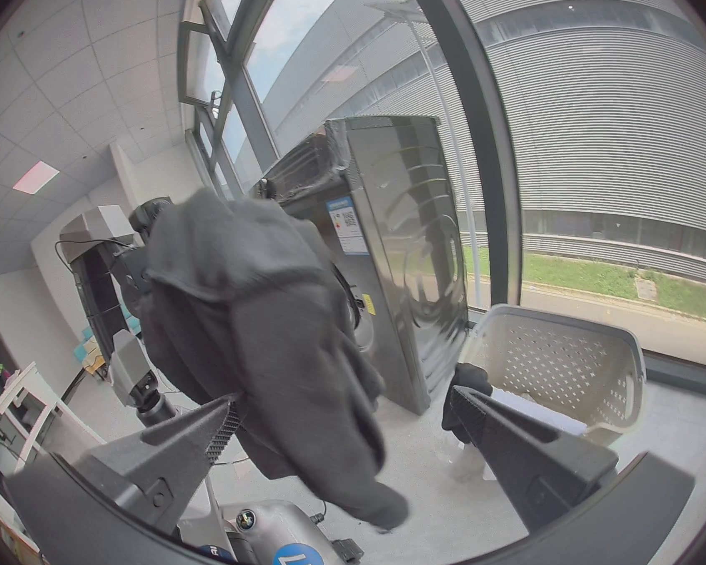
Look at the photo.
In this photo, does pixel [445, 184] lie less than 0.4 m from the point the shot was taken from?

No.

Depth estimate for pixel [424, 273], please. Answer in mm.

497 mm.

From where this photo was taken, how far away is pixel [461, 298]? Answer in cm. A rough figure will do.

68 cm.

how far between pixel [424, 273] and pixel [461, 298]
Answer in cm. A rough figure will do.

28 cm.

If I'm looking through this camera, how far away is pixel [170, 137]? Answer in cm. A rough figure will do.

271 cm.

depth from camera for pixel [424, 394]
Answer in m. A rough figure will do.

0.60 m.

